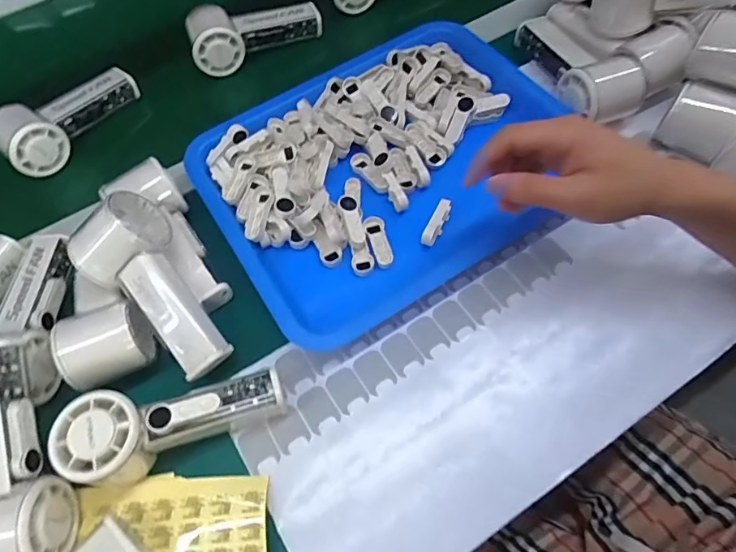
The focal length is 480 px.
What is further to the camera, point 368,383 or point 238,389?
point 368,383

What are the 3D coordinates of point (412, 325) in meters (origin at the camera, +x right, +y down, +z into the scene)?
(0.036, 0.040, 0.400)

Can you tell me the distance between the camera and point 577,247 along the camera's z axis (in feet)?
1.404

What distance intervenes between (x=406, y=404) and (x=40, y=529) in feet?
0.840

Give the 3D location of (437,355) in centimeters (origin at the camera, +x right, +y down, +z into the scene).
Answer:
(5.5, 6.3, 38.7)

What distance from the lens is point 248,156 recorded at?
453 mm

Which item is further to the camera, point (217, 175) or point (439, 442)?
point (217, 175)

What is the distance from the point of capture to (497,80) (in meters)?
0.493

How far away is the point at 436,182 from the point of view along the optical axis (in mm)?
464

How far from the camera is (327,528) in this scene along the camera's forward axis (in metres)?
0.333

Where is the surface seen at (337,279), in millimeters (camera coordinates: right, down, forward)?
(-27, 3, 418)

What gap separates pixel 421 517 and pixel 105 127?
1.707 ft

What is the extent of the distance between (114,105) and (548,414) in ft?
1.774

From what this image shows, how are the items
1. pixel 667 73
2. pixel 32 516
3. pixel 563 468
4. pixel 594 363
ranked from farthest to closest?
pixel 667 73 > pixel 594 363 > pixel 563 468 > pixel 32 516

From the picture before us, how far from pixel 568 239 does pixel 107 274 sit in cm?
38.5

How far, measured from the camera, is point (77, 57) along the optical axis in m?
0.776

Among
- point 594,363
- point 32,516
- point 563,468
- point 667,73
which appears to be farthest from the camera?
point 667,73

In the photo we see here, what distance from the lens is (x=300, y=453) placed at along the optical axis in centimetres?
35.7

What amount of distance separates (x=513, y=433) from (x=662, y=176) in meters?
0.204

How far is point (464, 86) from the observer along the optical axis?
0.515m

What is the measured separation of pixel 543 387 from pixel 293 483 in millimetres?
201

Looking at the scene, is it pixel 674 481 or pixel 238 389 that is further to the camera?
pixel 674 481

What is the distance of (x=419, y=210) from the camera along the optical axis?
1.473ft
